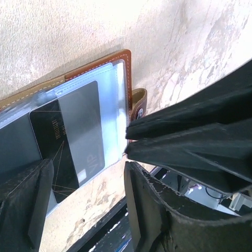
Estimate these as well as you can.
**What is the Euclidean distance between the credit cards at (78, 126) and the surface at (178, 82)? Answer in inches. A rough figure will do. Format: JSON**
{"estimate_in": 7}

**Which is more close to camera, the surface at (133, 53) or the credit cards at (78, 126)? Format: JSON**
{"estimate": "credit cards at (78, 126)"}

**Which of the surface at (245, 37) and the surface at (210, 92) is at the front, depth-wise? Format: JSON**
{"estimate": "surface at (210, 92)"}

**Estimate, in the real 3D scene, the distance from the surface at (246, 11) to the surface at (245, 37). Answer in inches. A rough figure will do. Format: JSON**
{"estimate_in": 2}

**closer one? the surface at (246, 11) / the surface at (73, 25)
Format: JSON**
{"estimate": "surface at (73, 25)"}

